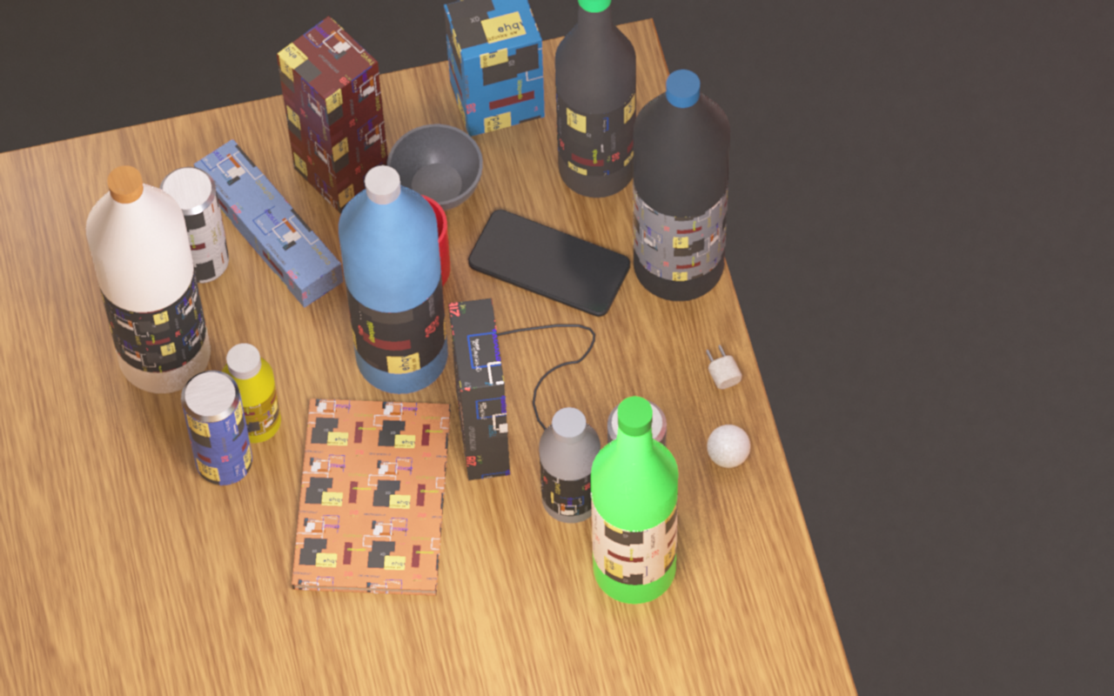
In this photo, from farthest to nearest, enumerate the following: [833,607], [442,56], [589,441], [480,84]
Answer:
[442,56], [833,607], [480,84], [589,441]

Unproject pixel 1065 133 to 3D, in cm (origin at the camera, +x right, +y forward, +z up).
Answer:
(64.4, 458.3, 27.2)

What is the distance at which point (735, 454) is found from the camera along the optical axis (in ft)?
10.96

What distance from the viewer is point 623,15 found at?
4683mm

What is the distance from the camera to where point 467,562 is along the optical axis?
130.98 inches

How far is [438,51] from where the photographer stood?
4660 mm

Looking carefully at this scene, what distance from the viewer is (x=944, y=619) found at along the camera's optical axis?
425.8 cm

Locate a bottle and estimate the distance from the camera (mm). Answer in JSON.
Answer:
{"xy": [567, 466], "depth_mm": 3252}

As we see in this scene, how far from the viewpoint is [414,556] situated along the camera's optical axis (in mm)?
3318

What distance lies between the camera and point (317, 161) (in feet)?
11.37

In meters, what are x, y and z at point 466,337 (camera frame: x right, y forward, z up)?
(-0.081, 3.238, 0.009)

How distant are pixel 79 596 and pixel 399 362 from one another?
364 mm

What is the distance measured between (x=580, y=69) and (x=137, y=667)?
682 millimetres

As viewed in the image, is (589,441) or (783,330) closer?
(589,441)

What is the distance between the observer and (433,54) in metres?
4.66

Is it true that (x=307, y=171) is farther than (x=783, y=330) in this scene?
No

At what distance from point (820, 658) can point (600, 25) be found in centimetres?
60.8

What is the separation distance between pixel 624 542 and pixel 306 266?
460mm
